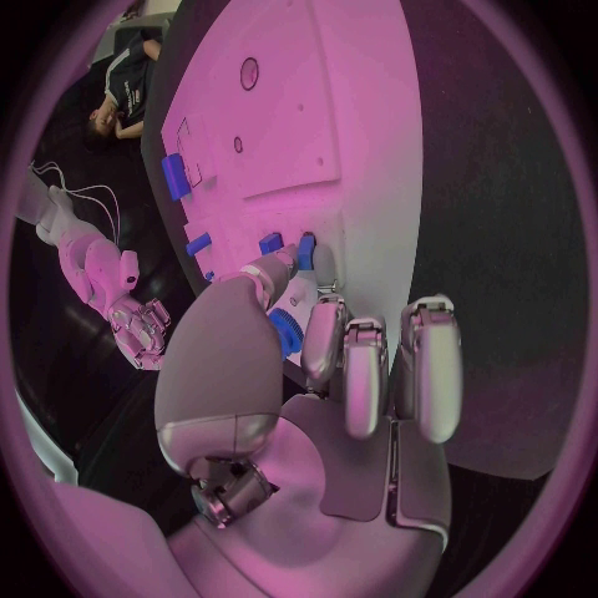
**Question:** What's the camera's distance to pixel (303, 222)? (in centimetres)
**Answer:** 13.2

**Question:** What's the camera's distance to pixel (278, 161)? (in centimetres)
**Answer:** 11.4

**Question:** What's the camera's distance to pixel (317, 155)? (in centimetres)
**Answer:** 9.7

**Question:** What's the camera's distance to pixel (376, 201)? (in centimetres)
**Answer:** 9.7

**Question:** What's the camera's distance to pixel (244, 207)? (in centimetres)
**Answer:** 17.1

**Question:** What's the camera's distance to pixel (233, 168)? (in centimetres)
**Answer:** 14.3

